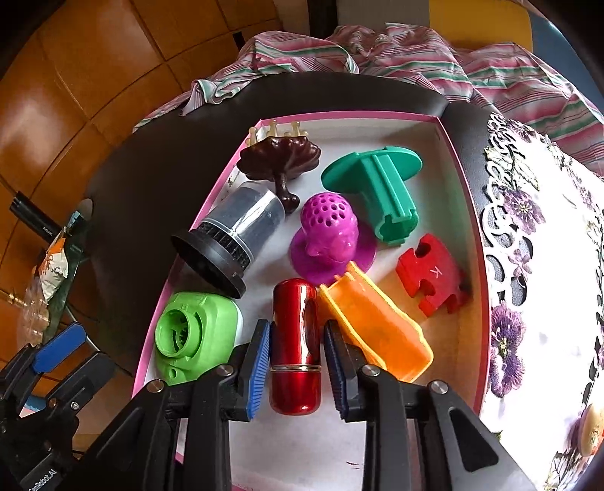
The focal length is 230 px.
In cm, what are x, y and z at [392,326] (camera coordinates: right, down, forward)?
(4.5, 3.0, 10.0)

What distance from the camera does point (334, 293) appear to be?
4.73 inches

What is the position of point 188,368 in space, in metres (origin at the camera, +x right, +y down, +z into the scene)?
(-0.057, 0.055, 0.104)

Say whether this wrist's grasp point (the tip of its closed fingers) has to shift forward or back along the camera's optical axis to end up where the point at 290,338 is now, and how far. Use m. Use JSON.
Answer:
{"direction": "back", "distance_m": 0.023}

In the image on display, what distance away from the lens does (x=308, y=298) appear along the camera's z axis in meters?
0.115

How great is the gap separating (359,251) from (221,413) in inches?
4.70

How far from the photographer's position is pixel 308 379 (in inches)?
3.82

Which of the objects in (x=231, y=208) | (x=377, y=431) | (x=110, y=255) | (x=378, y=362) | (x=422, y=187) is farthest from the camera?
(x=110, y=255)

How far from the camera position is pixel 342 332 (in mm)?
107

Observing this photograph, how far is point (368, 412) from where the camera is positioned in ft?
0.209

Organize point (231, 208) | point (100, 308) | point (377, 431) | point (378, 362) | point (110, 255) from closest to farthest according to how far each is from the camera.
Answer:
point (377, 431), point (378, 362), point (231, 208), point (100, 308), point (110, 255)

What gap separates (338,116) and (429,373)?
0.231 metres

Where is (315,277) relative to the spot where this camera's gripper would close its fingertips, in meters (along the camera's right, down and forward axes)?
(0.011, -0.028, 0.017)

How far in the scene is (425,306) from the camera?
110 millimetres

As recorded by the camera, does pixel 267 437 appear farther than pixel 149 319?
No

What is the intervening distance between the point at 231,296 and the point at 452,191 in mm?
173

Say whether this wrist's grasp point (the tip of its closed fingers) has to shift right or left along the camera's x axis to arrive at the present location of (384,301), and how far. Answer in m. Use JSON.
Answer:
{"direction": "right", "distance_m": 0.041}

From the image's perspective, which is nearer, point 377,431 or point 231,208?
point 377,431

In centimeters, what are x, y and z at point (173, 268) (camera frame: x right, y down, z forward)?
(-8.6, 0.3, 14.7)

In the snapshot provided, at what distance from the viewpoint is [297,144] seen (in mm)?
144

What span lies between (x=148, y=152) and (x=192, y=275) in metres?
0.415

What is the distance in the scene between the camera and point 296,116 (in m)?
0.208

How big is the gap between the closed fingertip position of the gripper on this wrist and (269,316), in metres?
0.024

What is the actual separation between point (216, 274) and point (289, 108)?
28.9 centimetres

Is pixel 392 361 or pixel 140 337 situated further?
pixel 140 337

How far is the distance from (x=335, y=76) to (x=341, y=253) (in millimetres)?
416

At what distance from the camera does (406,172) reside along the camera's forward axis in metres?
0.151
